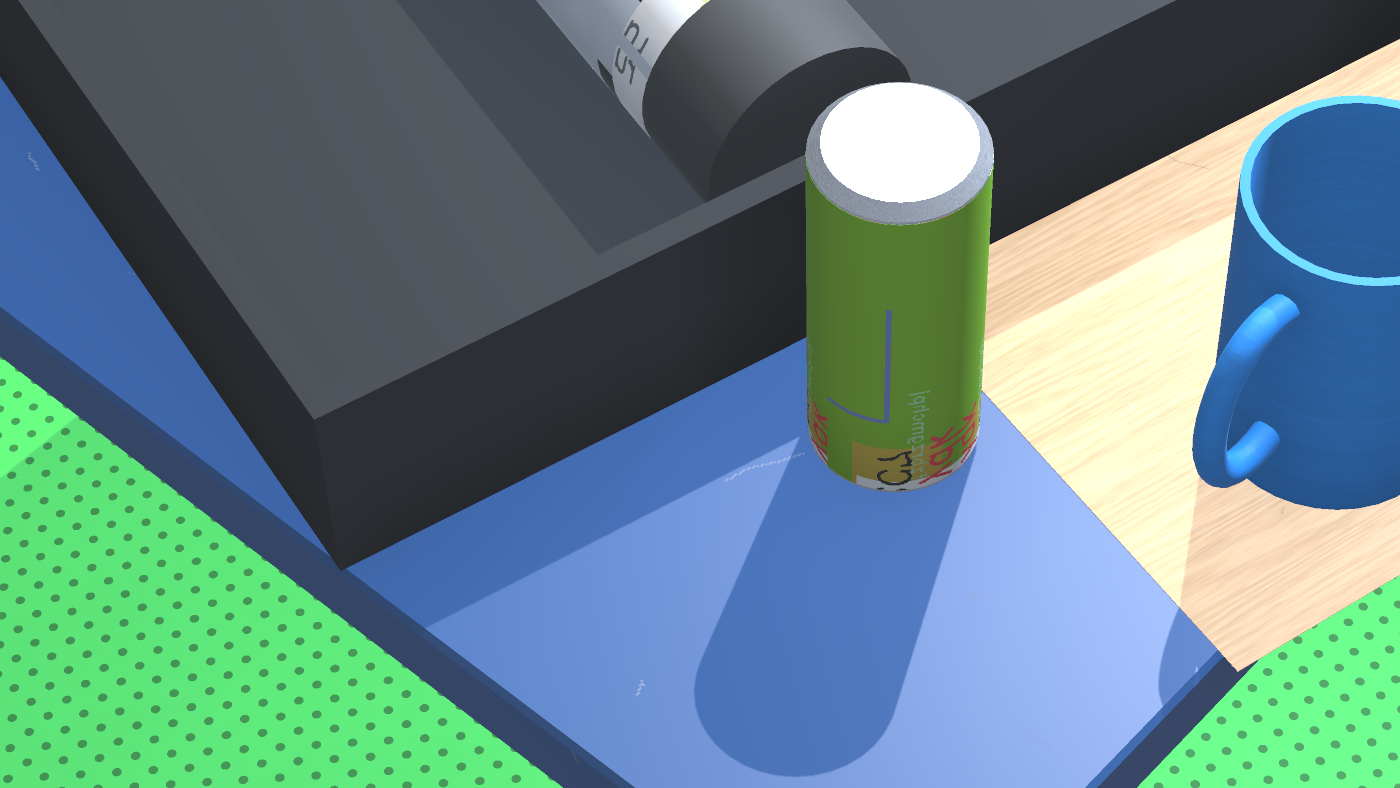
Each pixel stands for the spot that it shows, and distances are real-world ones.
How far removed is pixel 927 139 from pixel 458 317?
0.20 m

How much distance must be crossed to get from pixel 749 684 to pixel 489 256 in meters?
0.18

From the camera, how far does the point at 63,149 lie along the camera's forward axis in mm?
1229

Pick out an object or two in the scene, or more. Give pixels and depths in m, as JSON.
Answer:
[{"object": "mug", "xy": [1310, 317], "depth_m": 1.078}]

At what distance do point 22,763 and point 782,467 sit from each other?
95.6cm

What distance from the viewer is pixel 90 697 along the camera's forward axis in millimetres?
2041

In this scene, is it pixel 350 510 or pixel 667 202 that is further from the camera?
pixel 667 202

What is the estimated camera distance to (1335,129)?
1112 mm

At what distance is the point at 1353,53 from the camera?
1253mm

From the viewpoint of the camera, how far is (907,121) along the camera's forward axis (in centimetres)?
106.6

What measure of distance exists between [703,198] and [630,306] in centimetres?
7.0

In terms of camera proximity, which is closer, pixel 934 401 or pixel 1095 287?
pixel 934 401

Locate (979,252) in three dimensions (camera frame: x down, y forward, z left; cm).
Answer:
(-4.0, 107.8, -8.0)

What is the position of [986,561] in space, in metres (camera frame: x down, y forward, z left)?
(0.050, 1.136, -0.086)

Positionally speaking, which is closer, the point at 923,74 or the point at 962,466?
the point at 962,466

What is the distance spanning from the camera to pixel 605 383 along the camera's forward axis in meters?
1.15

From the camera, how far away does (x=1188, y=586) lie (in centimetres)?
112.8

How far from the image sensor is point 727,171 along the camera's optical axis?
1.17 meters
